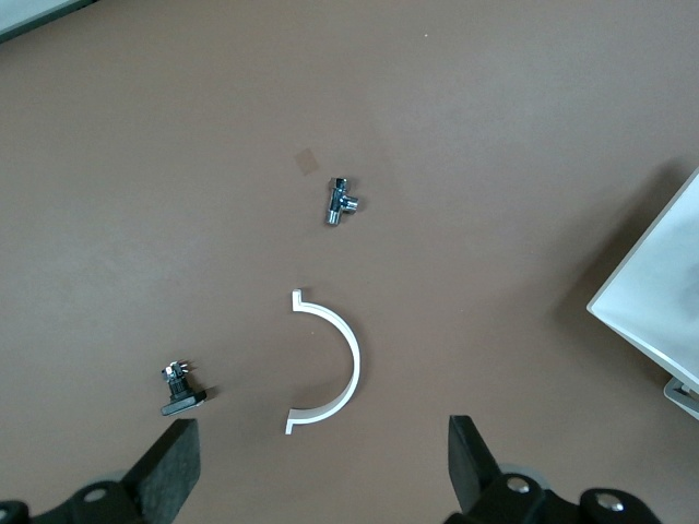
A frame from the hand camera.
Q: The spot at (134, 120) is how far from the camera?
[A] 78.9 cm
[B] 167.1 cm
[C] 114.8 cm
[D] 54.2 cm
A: D
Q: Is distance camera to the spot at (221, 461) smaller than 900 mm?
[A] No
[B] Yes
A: B
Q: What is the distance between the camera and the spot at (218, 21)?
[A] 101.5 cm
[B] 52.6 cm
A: B
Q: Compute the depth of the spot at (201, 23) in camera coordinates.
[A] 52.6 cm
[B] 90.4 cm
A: A
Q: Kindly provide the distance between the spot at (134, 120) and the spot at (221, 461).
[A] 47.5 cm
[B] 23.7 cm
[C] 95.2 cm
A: A
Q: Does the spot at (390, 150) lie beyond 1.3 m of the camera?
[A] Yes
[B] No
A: B
